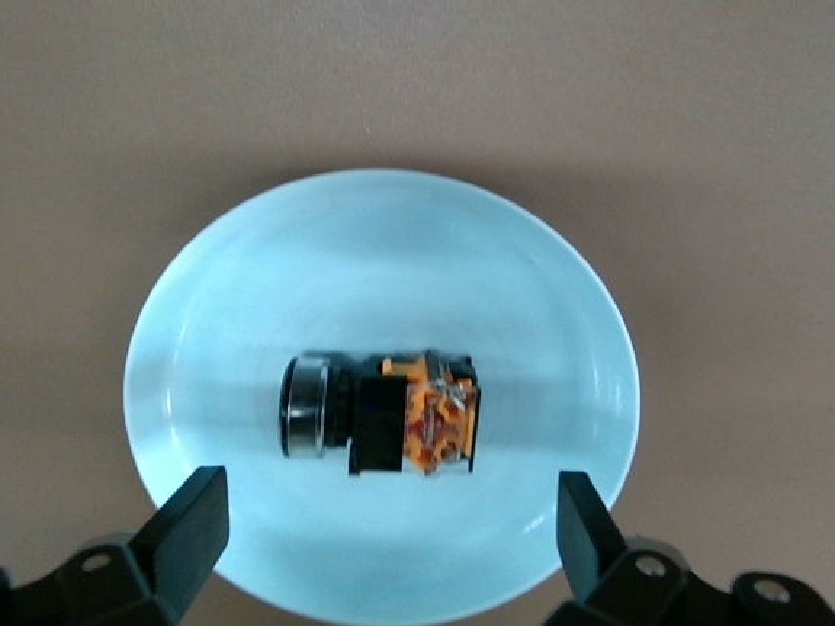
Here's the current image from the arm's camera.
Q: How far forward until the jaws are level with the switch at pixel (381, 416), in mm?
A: 23 millimetres ahead.
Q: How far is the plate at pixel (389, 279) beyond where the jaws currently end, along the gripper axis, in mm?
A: Around 47 millimetres to go.
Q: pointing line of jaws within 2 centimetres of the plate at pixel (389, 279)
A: No.
